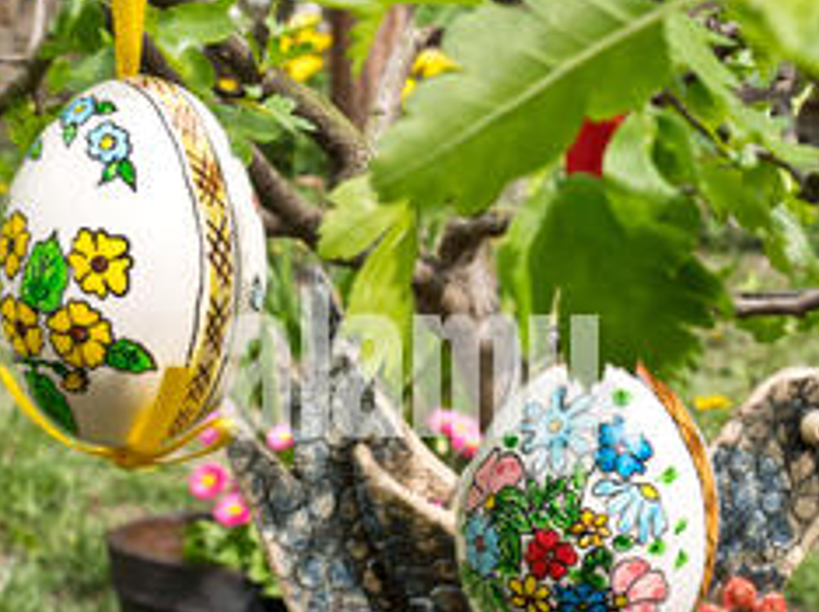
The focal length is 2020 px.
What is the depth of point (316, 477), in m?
0.423
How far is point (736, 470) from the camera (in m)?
0.414
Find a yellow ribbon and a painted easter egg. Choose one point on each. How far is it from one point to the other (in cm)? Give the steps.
Yellow ribbon: pixel (141, 431), depth ≈ 35.5 cm
Painted easter egg: pixel (127, 264), depth ≈ 34.4 cm
Offset in the image plane ≈ 2.9 cm
Depth offset = 35.5 − 34.4 = 1.1 cm
Total distance = √(offset in the image plane² + depth offset²) = √(2.9² + 1.1²) = 3.1 cm
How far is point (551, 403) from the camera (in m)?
0.359
